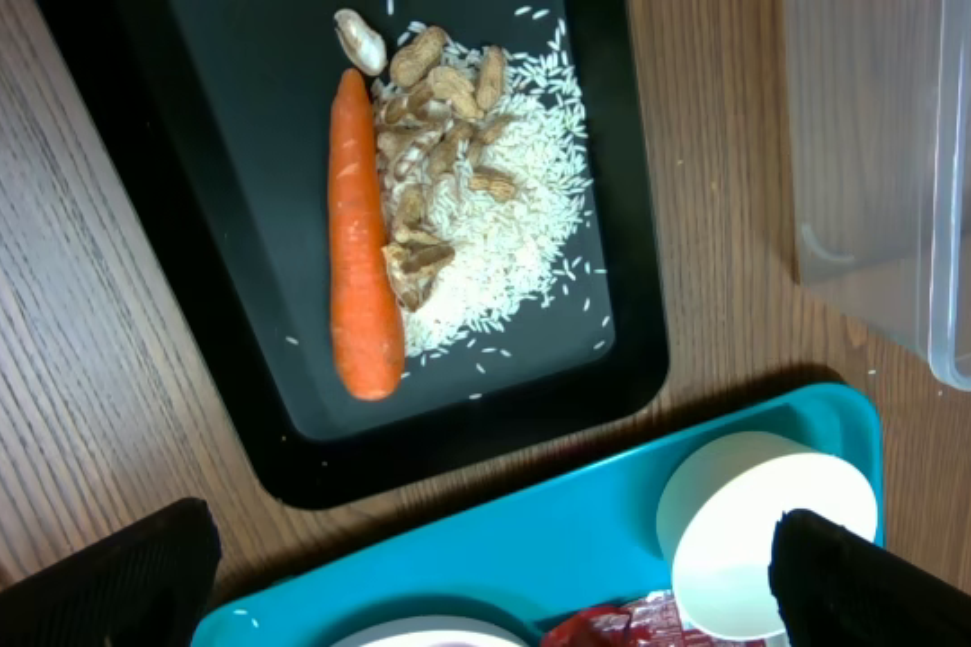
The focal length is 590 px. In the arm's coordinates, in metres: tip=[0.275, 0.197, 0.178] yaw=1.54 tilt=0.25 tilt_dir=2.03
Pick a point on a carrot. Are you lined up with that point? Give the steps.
Carrot: at (364, 306)
Going straight down, the gripper lands at: (411, 279)
Gap right in the picture ≈ -0.020 m
Gap up in the picture ≈ -0.011 m
Picture right, in the arm's axes = (cos(yaw), sin(yaw)) = (cos(1.54), sin(1.54)) = (0.031, 1.000)
Picture up, in the arm's axes = (-sin(yaw), cos(yaw)) = (-1.000, 0.031)
Move = gap right · picture right + gap up · picture up = -0.020 · (0.031, 1.000) + (-0.011) · (-1.000, 0.031) = (0.010, -0.020) m
Target = tip + move = (0.275, 0.197) + (0.010, -0.020) = (0.285, 0.177) m
Distance to move = √(0.010² + (-0.020)²) = 0.022 m
Lined up (within 0.02 m)? 0.022 ≥ 0.02, so no
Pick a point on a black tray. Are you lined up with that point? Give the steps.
Black tray: at (204, 72)
Going straight down, the gripper lands at: (411, 279)
Gap right in the picture ≈ -0.074 m
Gap up in the picture ≈ 0.080 m
Picture right, in the arm's axes = (cos(yaw), sin(yaw)) = (cos(1.54), sin(1.54)) = (0.031, 1.000)
Picture up, in the arm's axes = (-sin(yaw), cos(yaw)) = (-1.000, 0.031)
Move = gap right · picture right + gap up · picture up = -0.074 · (0.031, 1.000) + 0.080 · (-1.000, 0.031) = (-0.082, -0.072) m
Target = tip + move = (0.275, 0.197) + (-0.082, -0.072) = (0.193, 0.125) m
Distance to move = √((-0.082)² + (-0.072)²) = 0.109 m
Lined up (within 0.02 m)? 0.109 ≥ 0.02, so no
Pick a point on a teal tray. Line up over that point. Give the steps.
Teal tray: at (543, 554)
Going straight down, the gripper lands at: (411, 279)
Gap right in the picture ≈ 0.073 m
Gap up in the picture ≈ -0.177 m
Picture right, in the arm's axes = (cos(yaw), sin(yaw)) = (cos(1.54), sin(1.54)) = (0.031, 1.000)
Picture up, in the arm's axes = (-sin(yaw), cos(yaw)) = (-1.000, 0.031)
Move = gap right · picture right + gap up · picture up = 0.073 · (0.031, 1.000) + (-0.177) · (-1.000, 0.031) = (0.179, 0.068) m
Target = tip + move = (0.275, 0.197) + (0.179, 0.068) = (0.454, 0.265) m
Distance to move = √(0.179² + 0.068²) = 0.191 m
Lined up before moving (within 0.02 m)? 0.191 ≥ 0.02, so no
